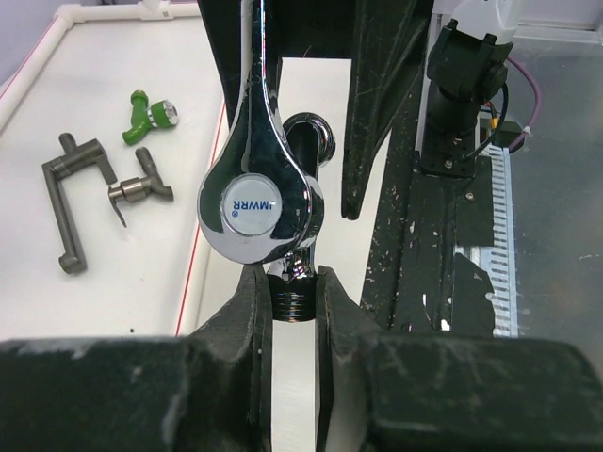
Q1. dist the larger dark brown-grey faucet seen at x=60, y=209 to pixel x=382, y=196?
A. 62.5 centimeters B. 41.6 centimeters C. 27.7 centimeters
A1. B

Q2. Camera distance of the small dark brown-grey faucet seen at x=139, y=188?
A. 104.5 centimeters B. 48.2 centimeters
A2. B

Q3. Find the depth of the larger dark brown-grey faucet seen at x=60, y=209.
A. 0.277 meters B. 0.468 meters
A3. B

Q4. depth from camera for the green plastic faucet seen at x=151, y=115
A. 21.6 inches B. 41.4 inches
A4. A

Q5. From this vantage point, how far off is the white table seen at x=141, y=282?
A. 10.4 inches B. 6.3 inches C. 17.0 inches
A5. C

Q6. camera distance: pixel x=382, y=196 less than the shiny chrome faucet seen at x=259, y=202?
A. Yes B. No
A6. B

